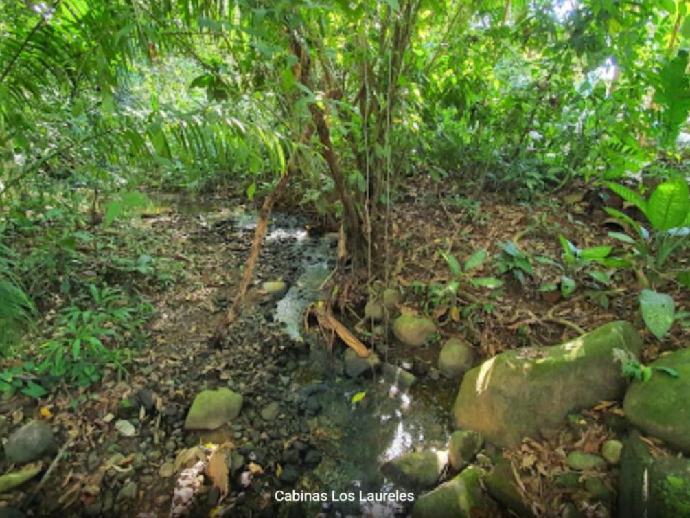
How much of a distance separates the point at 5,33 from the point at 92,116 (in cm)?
77

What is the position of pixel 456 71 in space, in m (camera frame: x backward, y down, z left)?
(-2.99, -1.44, -0.86)

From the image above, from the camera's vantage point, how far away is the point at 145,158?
6.14 feet

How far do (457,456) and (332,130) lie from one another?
2039 mm

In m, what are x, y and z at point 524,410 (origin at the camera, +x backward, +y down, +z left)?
(-1.93, 0.76, -0.89)

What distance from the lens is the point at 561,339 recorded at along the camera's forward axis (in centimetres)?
234

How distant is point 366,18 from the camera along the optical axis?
2.22 meters

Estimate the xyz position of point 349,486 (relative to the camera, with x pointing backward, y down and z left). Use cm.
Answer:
(-190, 111, -2)

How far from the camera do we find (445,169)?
414cm

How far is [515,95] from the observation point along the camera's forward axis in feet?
10.6

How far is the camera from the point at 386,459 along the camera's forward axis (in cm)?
203

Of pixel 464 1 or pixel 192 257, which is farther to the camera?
pixel 192 257

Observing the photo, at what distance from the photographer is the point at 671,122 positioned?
8.00ft

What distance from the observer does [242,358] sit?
2.59m

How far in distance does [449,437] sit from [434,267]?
1.34 metres

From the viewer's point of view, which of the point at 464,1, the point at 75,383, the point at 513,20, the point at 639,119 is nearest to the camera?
the point at 75,383

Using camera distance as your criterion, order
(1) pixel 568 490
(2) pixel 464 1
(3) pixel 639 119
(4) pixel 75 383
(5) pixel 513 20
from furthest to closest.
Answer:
(5) pixel 513 20
(3) pixel 639 119
(2) pixel 464 1
(4) pixel 75 383
(1) pixel 568 490

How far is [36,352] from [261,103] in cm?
186

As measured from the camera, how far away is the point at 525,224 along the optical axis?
3.32 metres

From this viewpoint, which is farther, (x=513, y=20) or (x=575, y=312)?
(x=513, y=20)

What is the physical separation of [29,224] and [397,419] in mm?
2876

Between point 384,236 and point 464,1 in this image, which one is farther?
point 384,236

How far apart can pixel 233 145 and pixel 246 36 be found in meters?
0.90
